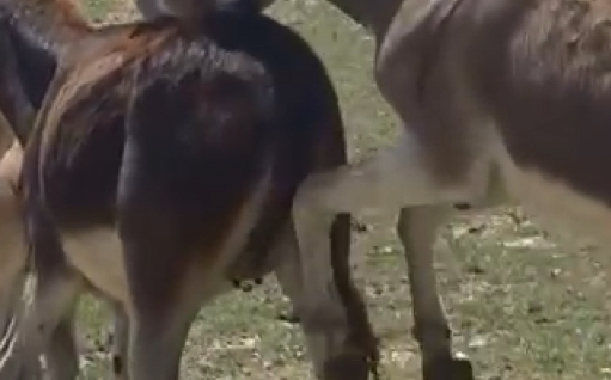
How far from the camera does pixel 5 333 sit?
1804cm

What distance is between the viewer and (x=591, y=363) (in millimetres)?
19828

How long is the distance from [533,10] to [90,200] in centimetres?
233

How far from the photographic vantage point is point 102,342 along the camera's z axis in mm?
20824

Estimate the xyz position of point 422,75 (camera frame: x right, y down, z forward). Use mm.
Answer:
(350, -341, 13965)

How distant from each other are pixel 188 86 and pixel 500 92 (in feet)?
6.15

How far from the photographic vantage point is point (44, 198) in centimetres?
1571

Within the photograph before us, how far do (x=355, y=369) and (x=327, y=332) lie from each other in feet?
0.60

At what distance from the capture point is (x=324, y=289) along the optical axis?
15.0 m

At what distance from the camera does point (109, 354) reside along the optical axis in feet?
64.7

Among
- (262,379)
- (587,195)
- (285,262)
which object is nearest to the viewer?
(587,195)

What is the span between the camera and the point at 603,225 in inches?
510

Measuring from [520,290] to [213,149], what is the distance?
735cm

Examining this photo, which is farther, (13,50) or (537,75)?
(13,50)

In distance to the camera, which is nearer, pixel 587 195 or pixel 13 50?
pixel 587 195

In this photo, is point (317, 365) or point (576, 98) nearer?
point (576, 98)

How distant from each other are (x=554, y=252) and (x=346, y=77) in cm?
771

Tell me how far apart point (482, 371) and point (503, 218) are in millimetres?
5134

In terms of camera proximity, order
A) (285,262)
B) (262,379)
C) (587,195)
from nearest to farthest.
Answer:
(587,195), (285,262), (262,379)

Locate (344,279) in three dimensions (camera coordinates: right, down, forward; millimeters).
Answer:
(130, 293, 15385)

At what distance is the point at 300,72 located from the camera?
15.2 m

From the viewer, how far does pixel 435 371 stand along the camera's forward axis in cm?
1585

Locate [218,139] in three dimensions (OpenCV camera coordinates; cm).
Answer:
(-28, -16, 1484)
